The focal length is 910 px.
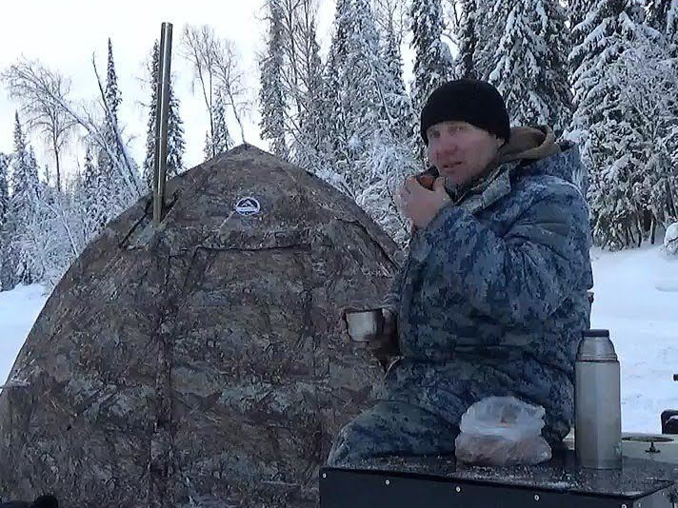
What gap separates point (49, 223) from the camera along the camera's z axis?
38.0 metres

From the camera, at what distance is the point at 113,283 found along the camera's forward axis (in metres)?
5.63

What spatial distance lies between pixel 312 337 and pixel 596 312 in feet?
37.0

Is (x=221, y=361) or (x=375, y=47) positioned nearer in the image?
(x=221, y=361)

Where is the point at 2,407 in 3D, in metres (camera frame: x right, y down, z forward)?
(-2.10, 0.96, 5.73)

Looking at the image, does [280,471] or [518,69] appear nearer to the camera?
[280,471]

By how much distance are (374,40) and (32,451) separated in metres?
23.5

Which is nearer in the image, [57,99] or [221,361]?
[221,361]

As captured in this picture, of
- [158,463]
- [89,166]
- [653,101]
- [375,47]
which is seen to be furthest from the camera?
[89,166]

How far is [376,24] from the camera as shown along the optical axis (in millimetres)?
29115

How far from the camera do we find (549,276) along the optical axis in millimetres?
2487

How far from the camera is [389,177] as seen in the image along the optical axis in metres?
25.2

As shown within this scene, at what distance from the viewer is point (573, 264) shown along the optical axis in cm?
260

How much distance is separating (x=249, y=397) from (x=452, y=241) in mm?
3173

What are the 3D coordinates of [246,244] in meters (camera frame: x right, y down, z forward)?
(-0.57, -0.06, 5.61)

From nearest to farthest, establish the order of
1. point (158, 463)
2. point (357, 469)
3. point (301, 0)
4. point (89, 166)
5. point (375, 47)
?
1. point (357, 469)
2. point (158, 463)
3. point (375, 47)
4. point (301, 0)
5. point (89, 166)

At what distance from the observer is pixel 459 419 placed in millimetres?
2668

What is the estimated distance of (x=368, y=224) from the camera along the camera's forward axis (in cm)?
597

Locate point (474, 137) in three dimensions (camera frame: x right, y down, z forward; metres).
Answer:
(0.44, -0.38, 2.91)

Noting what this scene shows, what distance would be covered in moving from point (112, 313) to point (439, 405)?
10.7ft

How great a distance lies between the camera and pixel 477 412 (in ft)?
8.14

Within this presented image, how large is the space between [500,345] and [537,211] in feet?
1.33

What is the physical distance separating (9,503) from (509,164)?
5.65 ft
